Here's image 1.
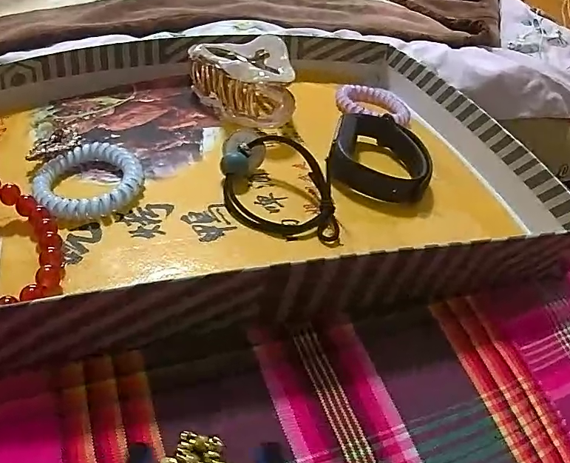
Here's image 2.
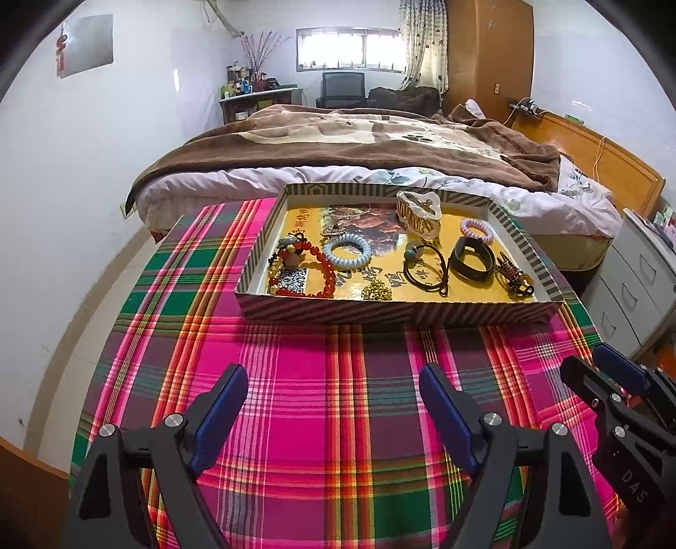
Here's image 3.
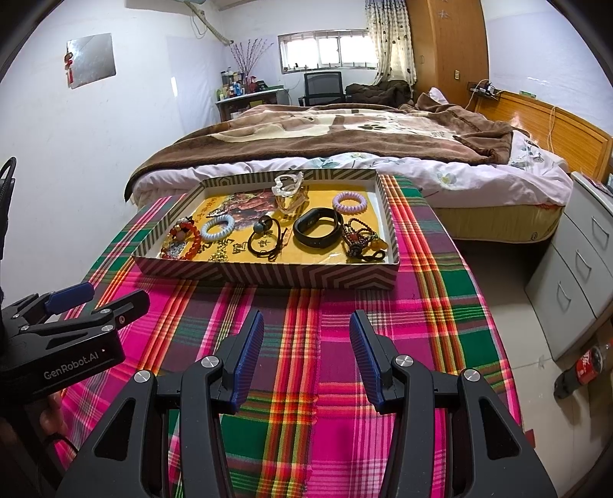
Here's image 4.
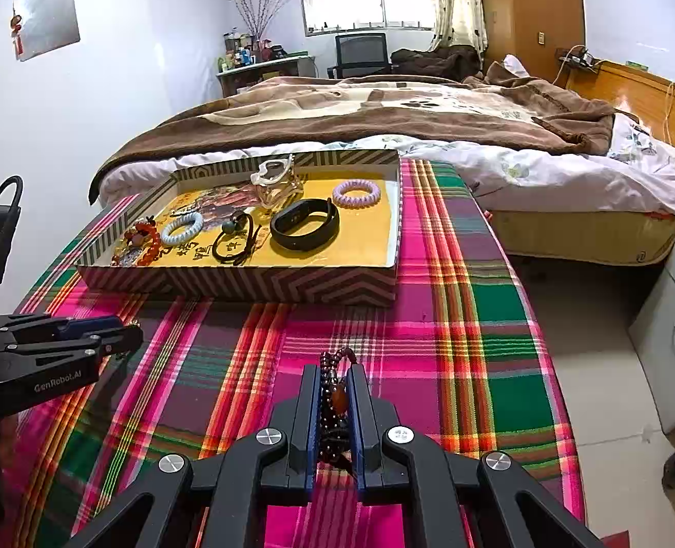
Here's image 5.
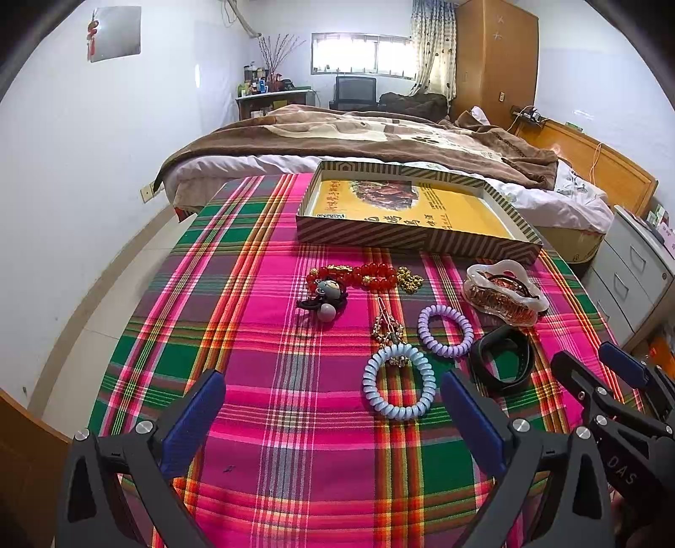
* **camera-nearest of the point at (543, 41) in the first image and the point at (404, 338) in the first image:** the point at (404, 338) in the first image
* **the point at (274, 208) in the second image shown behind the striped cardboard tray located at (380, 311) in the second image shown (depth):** 10.5 cm
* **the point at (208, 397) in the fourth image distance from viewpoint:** 16.8 cm
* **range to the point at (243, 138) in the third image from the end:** 89.7 cm
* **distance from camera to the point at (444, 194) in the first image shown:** 24.2 cm
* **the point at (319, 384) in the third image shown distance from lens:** 15.9 cm
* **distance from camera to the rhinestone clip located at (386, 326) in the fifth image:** 21.3 cm
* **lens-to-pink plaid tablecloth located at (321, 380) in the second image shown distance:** 18.8 cm
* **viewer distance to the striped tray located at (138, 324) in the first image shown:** 13.1 cm
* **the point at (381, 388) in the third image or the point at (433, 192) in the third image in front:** the point at (381, 388) in the third image
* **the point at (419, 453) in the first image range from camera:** 12.8 cm
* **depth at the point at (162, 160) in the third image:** 74.1 cm
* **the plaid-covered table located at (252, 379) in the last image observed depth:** 17.6 cm
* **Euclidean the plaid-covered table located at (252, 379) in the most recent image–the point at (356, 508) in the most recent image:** 11.5 cm
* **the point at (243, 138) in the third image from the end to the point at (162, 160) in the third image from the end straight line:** 35.7 cm
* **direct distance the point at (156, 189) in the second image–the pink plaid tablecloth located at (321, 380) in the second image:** 75.4 cm
